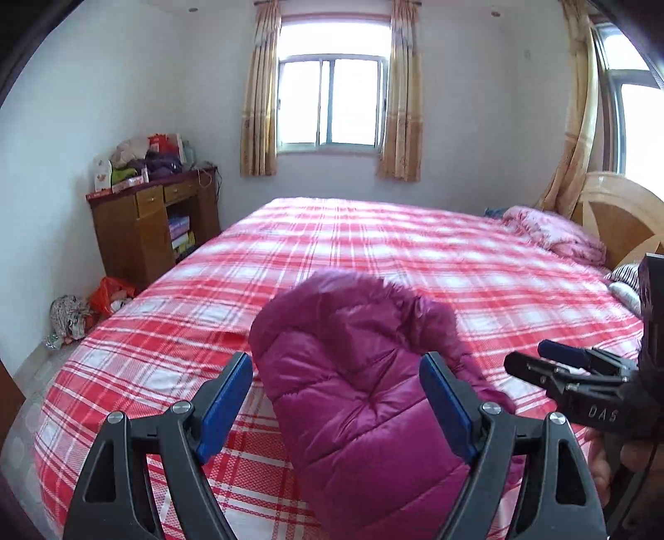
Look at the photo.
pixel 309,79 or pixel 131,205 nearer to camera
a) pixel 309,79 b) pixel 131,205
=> b) pixel 131,205
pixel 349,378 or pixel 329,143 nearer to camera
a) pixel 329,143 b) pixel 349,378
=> b) pixel 349,378
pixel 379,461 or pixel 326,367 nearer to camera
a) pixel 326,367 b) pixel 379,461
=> b) pixel 379,461
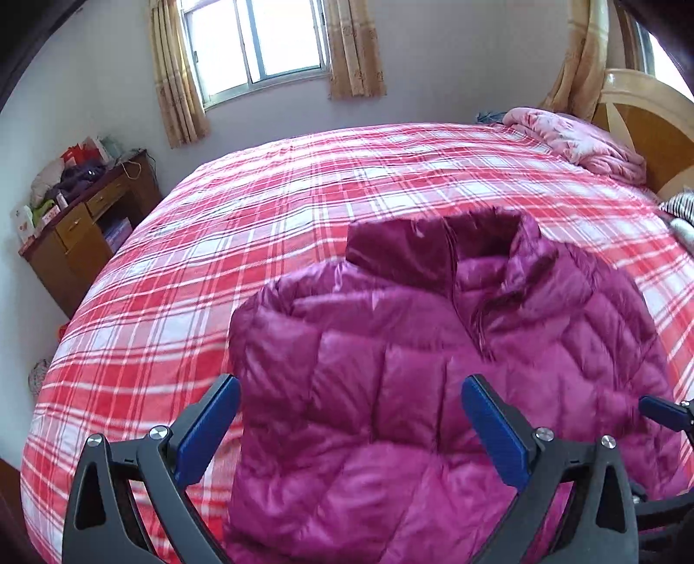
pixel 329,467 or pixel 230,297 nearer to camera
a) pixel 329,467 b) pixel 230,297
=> a) pixel 329,467
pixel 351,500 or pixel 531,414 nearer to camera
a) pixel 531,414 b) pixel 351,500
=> b) pixel 351,500
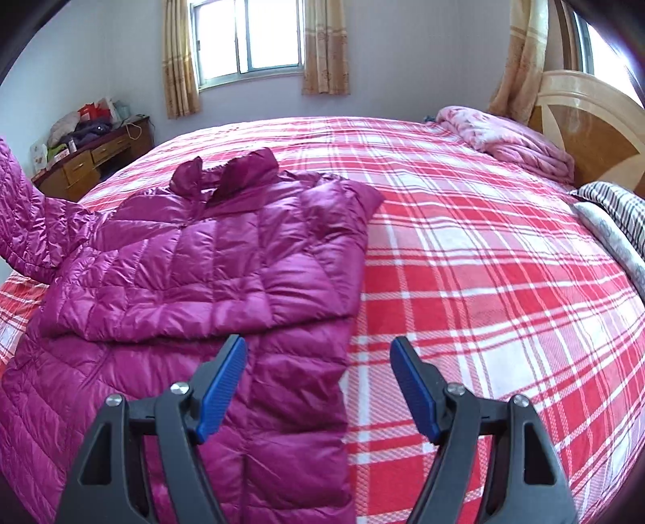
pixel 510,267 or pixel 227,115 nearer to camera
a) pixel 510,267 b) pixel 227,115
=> a) pixel 510,267
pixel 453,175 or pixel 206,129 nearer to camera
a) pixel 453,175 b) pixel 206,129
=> a) pixel 453,175
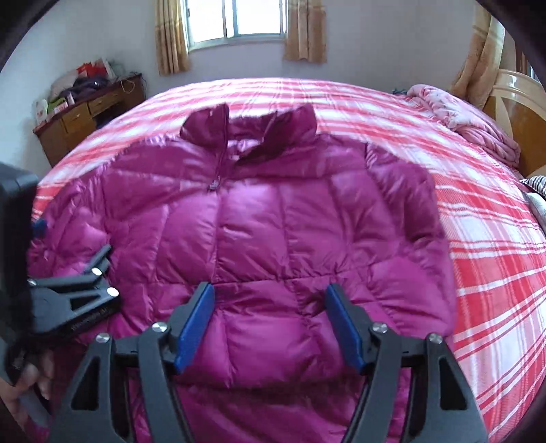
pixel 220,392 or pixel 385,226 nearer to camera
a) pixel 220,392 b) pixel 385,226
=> a) pixel 220,392
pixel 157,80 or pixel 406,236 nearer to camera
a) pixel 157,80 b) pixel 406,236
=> b) pixel 406,236
